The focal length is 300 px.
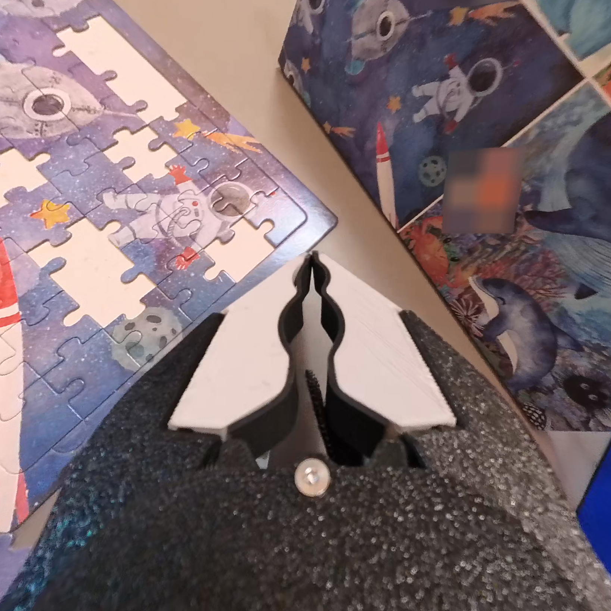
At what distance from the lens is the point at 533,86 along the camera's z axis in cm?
11.4

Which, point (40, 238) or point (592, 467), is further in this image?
point (592, 467)

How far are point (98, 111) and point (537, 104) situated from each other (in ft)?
0.750

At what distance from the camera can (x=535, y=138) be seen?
0.397ft

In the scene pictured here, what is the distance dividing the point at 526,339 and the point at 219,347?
0.168 metres

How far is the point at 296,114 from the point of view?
202 mm

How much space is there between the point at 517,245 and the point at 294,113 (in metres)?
0.165

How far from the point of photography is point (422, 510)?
0.049 metres

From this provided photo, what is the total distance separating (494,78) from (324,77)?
104 mm

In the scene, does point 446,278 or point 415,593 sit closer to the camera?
point 415,593

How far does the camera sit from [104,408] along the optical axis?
5.85 inches

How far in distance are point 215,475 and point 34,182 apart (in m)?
0.193

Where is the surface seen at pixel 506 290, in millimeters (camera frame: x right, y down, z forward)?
(111, -9, 161)

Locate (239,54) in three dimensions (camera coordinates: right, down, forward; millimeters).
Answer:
(-46, -178, 203)

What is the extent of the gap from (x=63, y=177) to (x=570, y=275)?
26.4 centimetres

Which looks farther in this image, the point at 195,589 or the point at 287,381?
the point at 287,381

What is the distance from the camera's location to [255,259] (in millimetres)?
177

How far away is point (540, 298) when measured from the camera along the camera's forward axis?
5.90 inches

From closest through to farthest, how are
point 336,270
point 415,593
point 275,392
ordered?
point 415,593 < point 275,392 < point 336,270

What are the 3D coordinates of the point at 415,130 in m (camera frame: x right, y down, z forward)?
(0.060, -0.096, 0.156)

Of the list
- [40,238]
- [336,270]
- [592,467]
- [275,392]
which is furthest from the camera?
[592,467]

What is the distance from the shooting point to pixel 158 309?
0.528 ft

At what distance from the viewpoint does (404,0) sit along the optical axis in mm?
132
